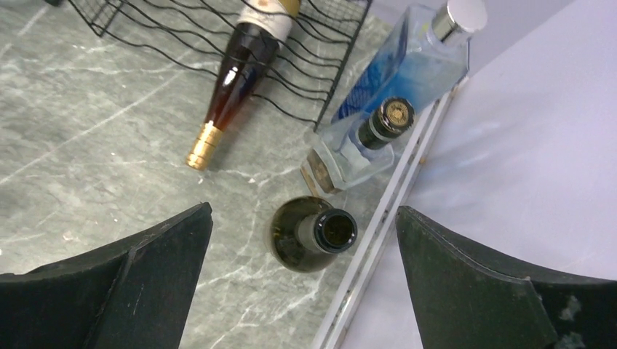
If the picture were mirrored horizontally, on which side of the dark wine bottle @ column 311, row 233 would the blue bottle @ column 418, row 65 show up, left or right?
=> left
If we cropped this photo down to only its left half, would the blue bottle @ column 418, row 65 still be in it?
=> no
